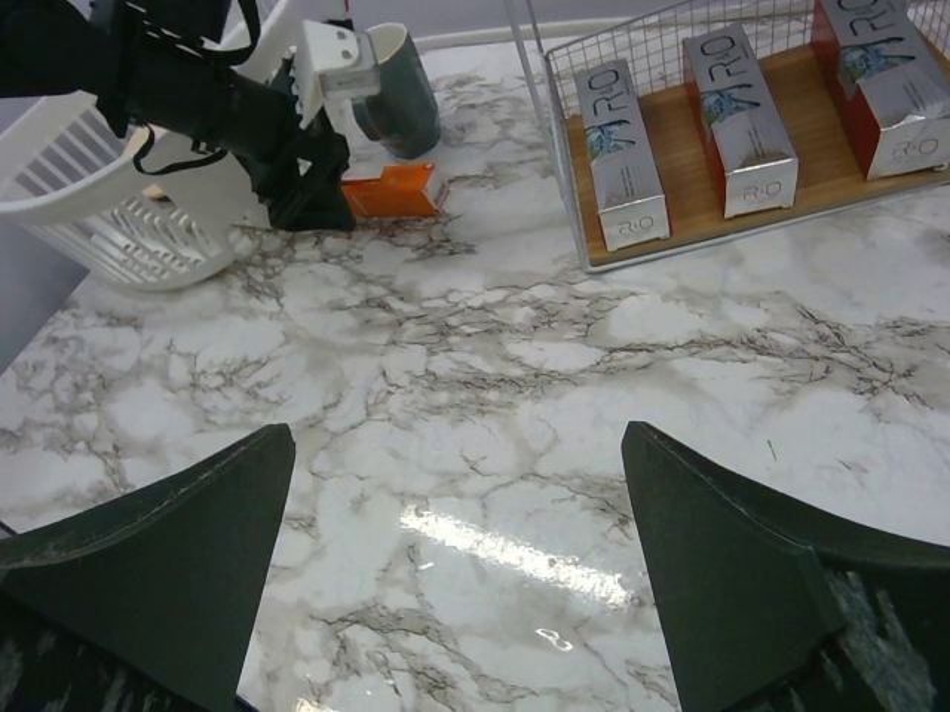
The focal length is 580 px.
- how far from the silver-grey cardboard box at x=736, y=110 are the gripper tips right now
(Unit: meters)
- Roughly 0.391 meters.
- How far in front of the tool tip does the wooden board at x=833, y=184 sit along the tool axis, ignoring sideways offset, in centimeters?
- About 27.7 centimeters.
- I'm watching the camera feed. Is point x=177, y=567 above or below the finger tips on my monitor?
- Point x=177, y=567 appears below the finger tips in the camera image.
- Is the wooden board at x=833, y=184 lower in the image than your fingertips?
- No.
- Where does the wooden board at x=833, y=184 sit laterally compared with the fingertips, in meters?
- Looks like 0.260 meters to the right.
